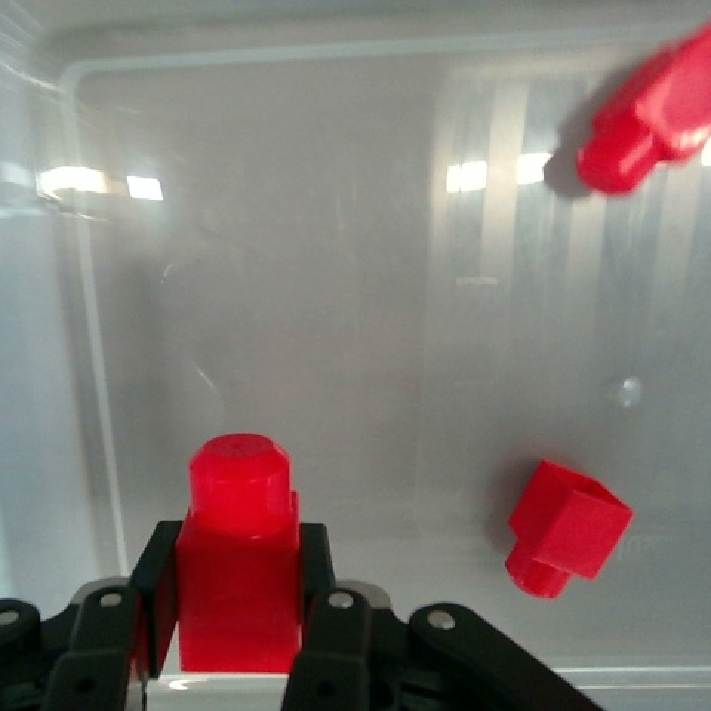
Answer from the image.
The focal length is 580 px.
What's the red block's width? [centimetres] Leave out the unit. 3.0
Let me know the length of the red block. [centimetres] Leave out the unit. 5.9
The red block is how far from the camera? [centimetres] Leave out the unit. 13.8
